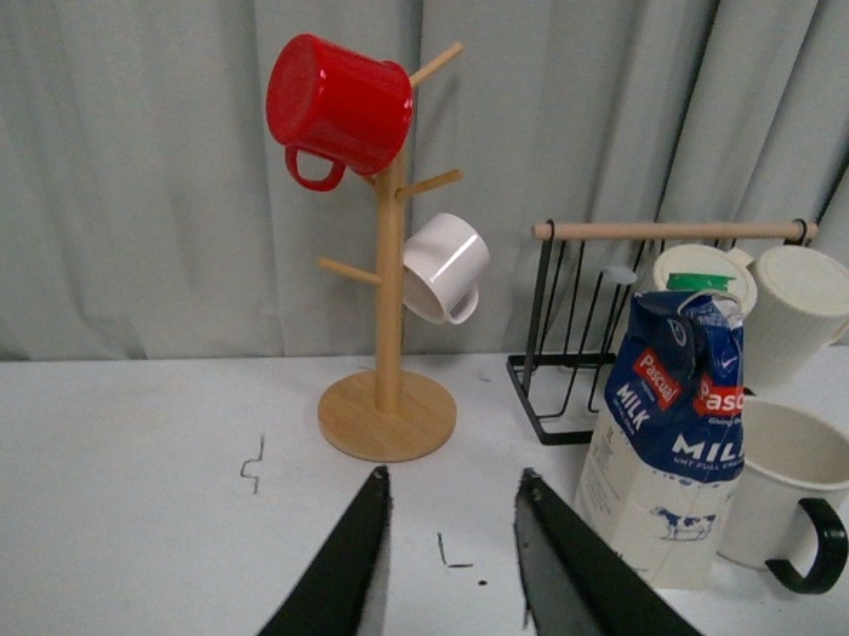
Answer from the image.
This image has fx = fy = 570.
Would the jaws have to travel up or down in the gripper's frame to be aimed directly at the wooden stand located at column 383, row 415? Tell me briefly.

The gripper should go down.

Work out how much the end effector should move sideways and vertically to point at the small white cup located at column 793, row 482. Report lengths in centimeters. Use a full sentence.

Move 23.5 cm to the right and 17.0 cm down to align with the small white cup located at column 793, row 482.

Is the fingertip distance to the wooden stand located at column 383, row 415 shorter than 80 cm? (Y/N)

Y

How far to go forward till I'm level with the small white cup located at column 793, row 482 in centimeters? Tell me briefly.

The small white cup located at column 793, row 482: 17.9 cm.

